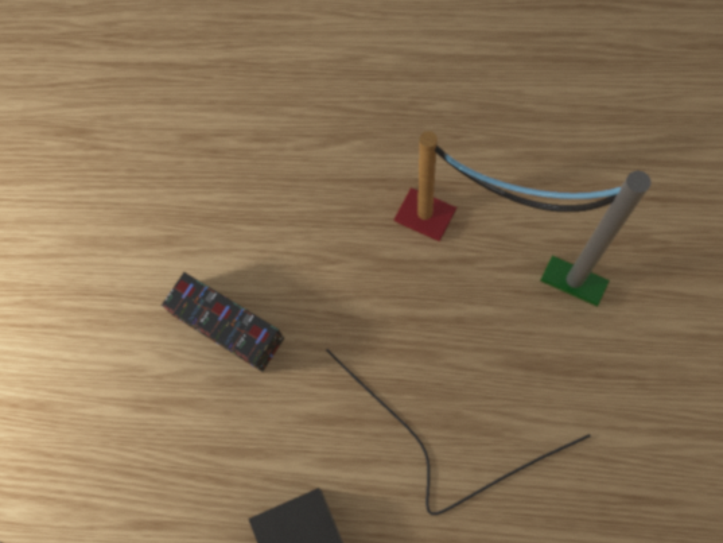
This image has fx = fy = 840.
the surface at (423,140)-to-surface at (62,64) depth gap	0.45 meters
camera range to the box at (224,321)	1.44 meters
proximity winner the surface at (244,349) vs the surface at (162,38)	the surface at (244,349)
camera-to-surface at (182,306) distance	1.45 meters
